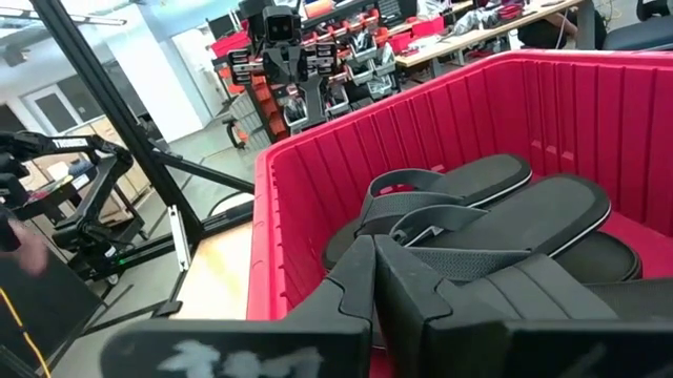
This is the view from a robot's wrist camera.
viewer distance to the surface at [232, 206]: 0.92 m
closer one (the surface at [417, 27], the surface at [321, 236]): the surface at [321, 236]
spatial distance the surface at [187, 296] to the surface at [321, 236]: 0.29 m
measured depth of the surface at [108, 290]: 2.85 m
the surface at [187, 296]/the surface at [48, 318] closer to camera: the surface at [187, 296]
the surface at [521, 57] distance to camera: 0.51 m
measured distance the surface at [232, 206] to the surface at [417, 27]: 2.54 m
